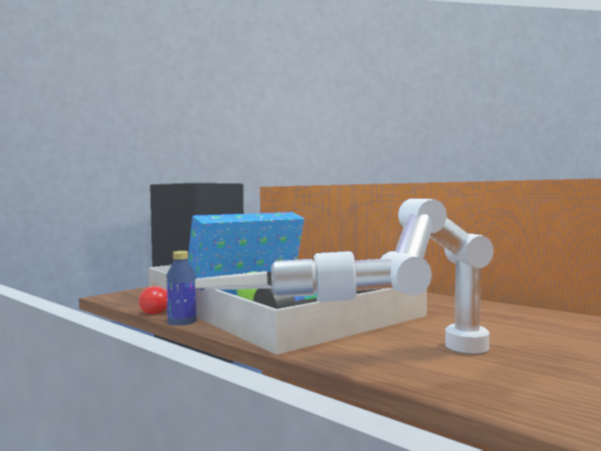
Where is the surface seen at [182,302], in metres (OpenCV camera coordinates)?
(-0.242, 0.157, 0.959)

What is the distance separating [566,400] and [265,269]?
2.525 feet

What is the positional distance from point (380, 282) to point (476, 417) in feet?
0.66

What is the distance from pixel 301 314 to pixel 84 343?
0.45 m

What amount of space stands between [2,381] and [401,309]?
27.63 inches

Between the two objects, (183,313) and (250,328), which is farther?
(183,313)

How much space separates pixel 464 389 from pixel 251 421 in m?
0.46

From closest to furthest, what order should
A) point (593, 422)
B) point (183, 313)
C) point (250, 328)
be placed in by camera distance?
point (593, 422) → point (250, 328) → point (183, 313)

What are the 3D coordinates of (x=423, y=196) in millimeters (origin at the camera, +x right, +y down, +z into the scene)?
(344, -80, 1314)

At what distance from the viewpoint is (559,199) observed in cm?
109.2

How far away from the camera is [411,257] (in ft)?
2.07

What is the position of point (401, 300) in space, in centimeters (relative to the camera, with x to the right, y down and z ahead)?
(21.0, 15.5, 97.2)

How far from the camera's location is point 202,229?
107.4 cm

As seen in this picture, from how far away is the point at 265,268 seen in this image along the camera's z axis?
122.6cm

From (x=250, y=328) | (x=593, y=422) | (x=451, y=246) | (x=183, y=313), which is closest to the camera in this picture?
(x=593, y=422)

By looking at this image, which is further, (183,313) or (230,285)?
(183,313)

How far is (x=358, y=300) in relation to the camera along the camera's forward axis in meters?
0.90

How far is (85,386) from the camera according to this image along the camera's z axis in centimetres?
41.7

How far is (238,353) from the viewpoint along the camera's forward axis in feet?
2.71

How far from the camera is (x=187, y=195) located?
96.71 inches

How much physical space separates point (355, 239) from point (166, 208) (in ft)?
4.75

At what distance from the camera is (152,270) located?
122.9 cm
